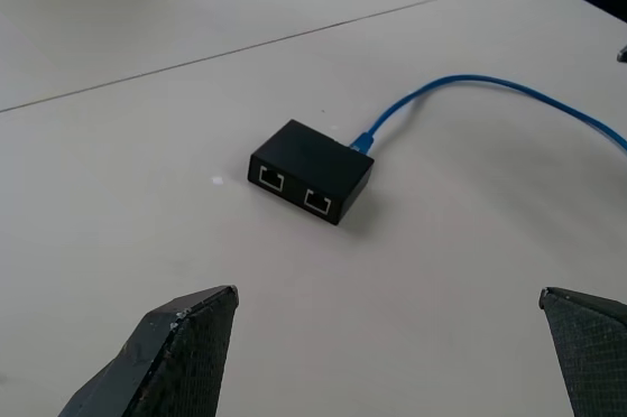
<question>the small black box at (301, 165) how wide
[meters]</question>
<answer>0.056 m</answer>
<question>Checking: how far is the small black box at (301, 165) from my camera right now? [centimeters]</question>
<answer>22.7 cm</answer>
